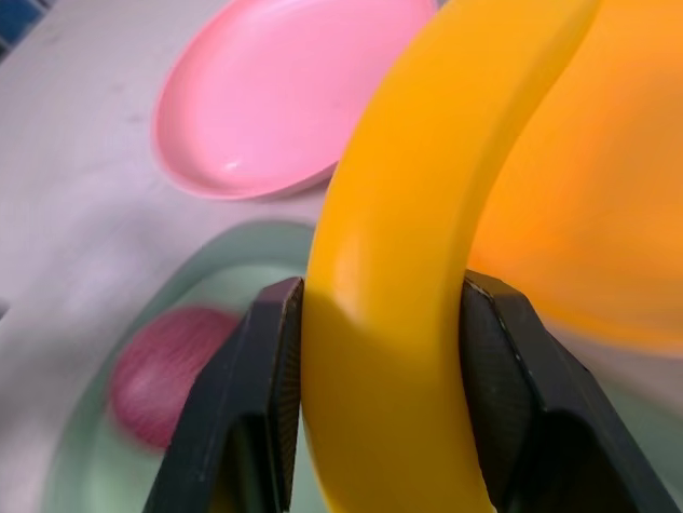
> the depth at pixel x=386, y=106, in millimeters? A rough figure will do. Digits only.
90
> Given pixel x=238, y=72 and pixel x=176, y=320, return the one farther from the camera.
pixel x=238, y=72
> What's the z-distance of pixel x=158, y=104 from the camera, in millimeters? A rough figure will do. Digits only.
297
